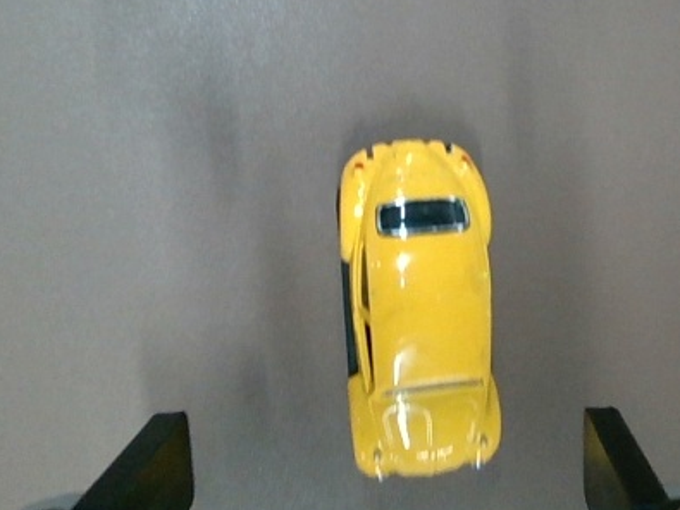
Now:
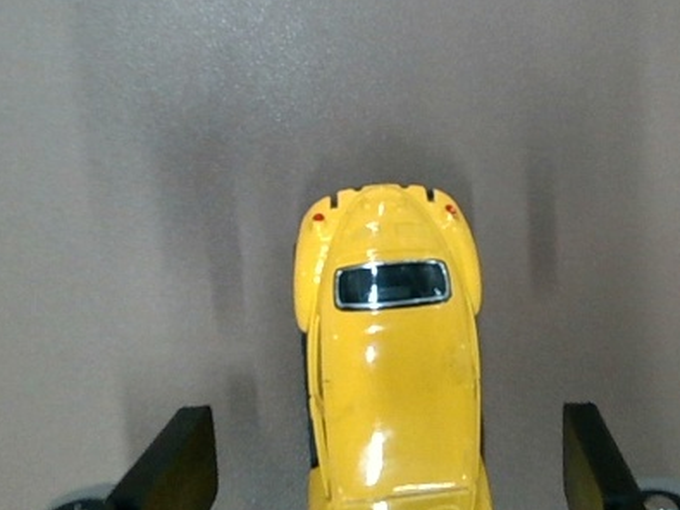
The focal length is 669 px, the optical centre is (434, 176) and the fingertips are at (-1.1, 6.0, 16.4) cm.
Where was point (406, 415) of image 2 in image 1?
[433, 321]
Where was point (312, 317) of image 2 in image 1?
[356, 245]
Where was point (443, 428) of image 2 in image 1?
[462, 332]
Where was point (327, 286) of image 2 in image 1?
[370, 218]
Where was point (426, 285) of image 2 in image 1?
[448, 218]
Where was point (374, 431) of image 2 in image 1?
[407, 335]
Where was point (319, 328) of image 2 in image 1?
[363, 251]
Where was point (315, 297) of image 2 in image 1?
[359, 228]
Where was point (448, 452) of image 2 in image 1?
[467, 352]
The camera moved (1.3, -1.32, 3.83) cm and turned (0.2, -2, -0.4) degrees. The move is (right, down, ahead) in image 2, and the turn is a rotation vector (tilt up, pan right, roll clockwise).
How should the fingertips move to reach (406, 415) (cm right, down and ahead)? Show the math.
Match in image 1: (433, 321)
Lens distortion: small
Without the rotation = (433, 321) rotated by (-0.2, 2, 0.4) degrees = (455, 324)
Disparity in y = 324 − 415 = -91 px
Pixels from centre = 324 − 176 = 148 px
Depth = (focal length × move down − pixels from centre × move ahead) ÷ disparity = (669 × (-1.32) − 148 × 3.83) ÷ (-91) = (-883.08 − 566.84) ÷ (-91) = -1449.92 ÷ (-91) = 15.9 cm
Right of the camera = (x − centre x) × depth ÷ focal length = (406 − 434) × 15.9 ÷ 669 = -0.7 cm
Down from the camera = (y − centre y) × depth ÷ focal length = (415 − 176) × 15.9 ÷ 669 = 5.7 cm
Offset = (right, down, depth) − fingertips = (-0.7, 5.7, 15.9) − (-1.1, 6.0, 16.4) = (0.4, -0.3, -0.5) cm
Between the fingers? yes
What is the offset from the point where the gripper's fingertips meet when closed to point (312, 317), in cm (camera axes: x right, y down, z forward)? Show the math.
Match in image 1: (356, 245)
Lens distortion: small
Without the rotation = (356, 245) rotated by (-0.2, 2, 0.4) degrees = (379, 247)
Disparity in y = 247 − 317 = -70 px
Pixels from centre = 247 − 176 = 71 px
Depth = (focal length × move down − pixels from centre × move ahead) ÷ disparity = (669 × (-1.32) − 71 × 3.83) ÷ (-70) = (-883.08 − 271.93) ÷ (-70) = -1155.01 ÷ (-70) = 16.5 cm
Right of the camera = (x − centre x) × depth ÷ focal length = (312 − 434) × 16.5 ÷ 669 = -3.0 cm
Down from the camera = (y − centre y) × depth ÷ focal length = (317 − 176) × 16.5 ÷ 669 = 3.5 cm
Offset = (right, down, depth) − fingertips = (-3.0, 3.5, 16.5) − (-1.1, 6.0, 16.4) = (-1.9, -2.5, 0.1) cm
Between the fingers? no
